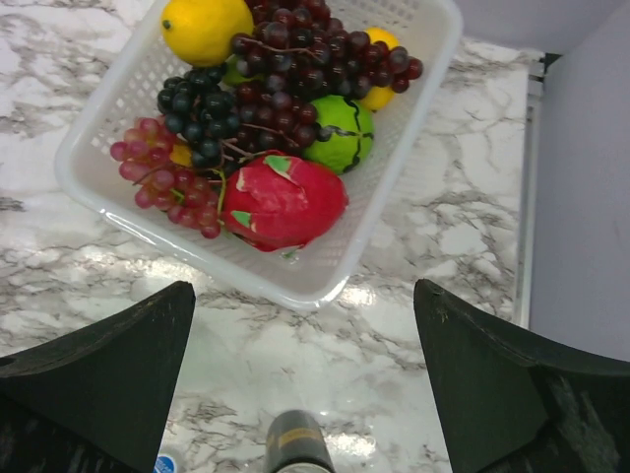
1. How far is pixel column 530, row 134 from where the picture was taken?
approximately 50.2 cm
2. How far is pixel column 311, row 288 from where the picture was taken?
approximately 33.4 cm
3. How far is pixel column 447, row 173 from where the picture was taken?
approximately 47.0 cm
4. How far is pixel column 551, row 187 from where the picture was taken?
approximately 48.8 cm
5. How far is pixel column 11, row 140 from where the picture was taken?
approximately 41.4 cm
